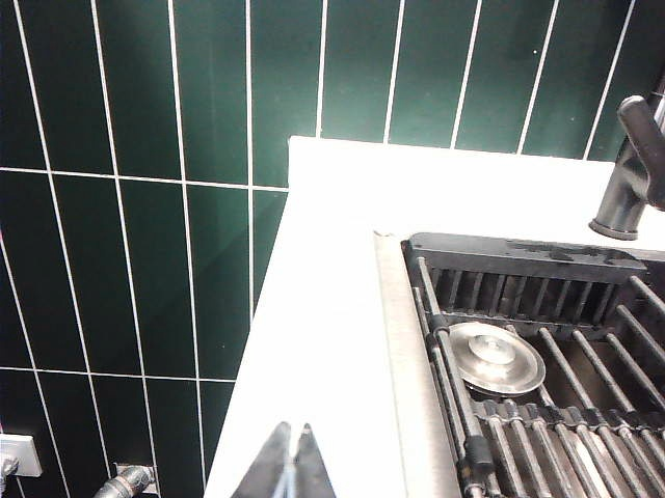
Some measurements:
Q: distance camera the spot at (618, 127)
Report lengths in centimeters.
A: 53.4 centimetres
Q: which is deeper the spot at (580, 384) or the spot at (450, 79)
A: the spot at (450, 79)
Q: How far off is the spot at (573, 159) from whoever took this picture in centimeters?
A: 55.0 centimetres
